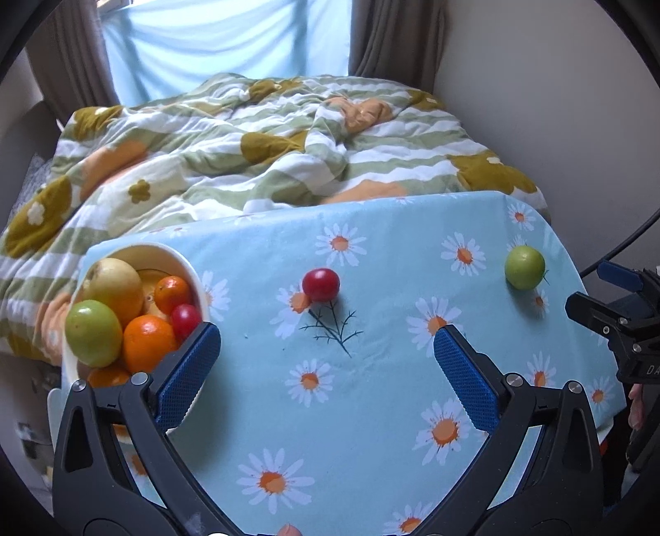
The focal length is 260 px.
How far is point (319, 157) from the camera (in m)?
0.513
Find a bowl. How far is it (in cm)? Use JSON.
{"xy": [181, 257], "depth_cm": 20.7}
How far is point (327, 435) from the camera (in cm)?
16.7
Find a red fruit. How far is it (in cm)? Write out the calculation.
Position in the image: (321, 284)
Opposite edges: (301, 285), (340, 285)
Apparent size = 340 − 301 = 39 px
Actual size ≈ 3.3 cm
Distance from the camera = focal length × actual size / apparent size = 260 × 3.3 / 39 = 22.0 cm
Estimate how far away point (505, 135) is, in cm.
71.9
